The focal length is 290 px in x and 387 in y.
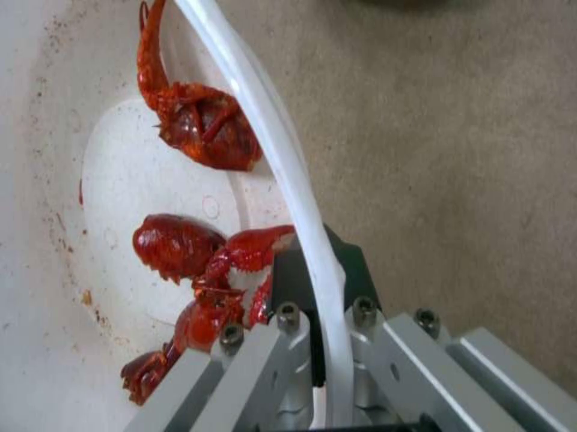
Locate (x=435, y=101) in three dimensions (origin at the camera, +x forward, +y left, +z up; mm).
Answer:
(651, -326, 192)

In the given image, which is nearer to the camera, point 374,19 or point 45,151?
point 45,151

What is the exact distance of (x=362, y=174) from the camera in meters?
0.75

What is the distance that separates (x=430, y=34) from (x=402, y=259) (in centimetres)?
39.3

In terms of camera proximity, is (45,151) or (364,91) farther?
(364,91)

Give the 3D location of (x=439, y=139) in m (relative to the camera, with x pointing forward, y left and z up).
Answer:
(0.660, -0.340, 0.129)

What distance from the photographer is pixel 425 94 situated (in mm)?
658

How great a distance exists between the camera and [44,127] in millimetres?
185

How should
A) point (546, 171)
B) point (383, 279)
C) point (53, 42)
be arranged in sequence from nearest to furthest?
point (53, 42) < point (546, 171) < point (383, 279)

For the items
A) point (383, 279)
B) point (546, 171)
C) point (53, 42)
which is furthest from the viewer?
point (383, 279)

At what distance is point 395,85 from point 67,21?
0.65m

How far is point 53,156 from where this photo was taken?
0.20m

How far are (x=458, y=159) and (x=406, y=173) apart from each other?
0.363ft

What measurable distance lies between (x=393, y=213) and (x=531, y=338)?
34.9 centimetres

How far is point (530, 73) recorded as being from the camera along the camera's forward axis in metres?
0.57

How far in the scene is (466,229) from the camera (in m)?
0.66

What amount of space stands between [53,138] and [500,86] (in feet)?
2.39

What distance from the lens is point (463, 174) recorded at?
65.0cm

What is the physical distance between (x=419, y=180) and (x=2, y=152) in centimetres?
70.7

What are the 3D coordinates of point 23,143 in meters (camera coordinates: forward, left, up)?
(0.182, 0.166, 0.034)

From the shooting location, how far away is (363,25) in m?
0.69

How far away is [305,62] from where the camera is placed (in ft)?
2.51

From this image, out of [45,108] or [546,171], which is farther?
[546,171]
